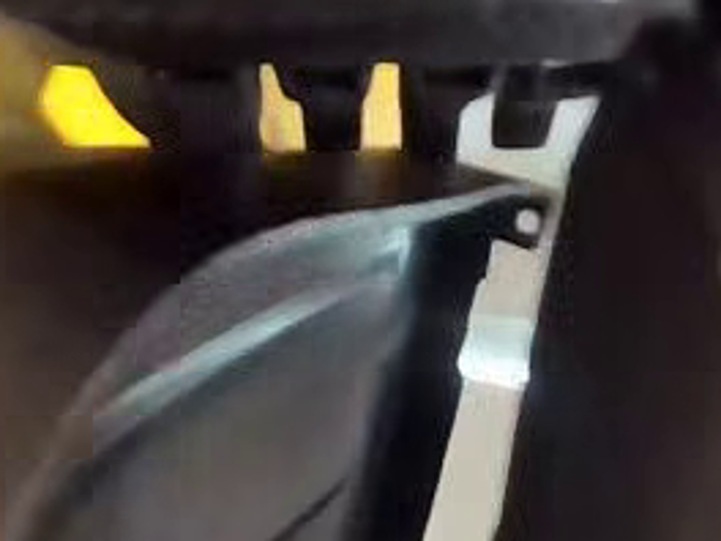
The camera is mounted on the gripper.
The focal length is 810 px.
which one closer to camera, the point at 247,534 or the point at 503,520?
point at 503,520

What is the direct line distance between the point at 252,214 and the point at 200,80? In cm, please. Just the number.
1.7

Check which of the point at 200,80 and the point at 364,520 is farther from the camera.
point at 364,520

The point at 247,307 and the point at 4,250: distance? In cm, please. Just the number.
2.3

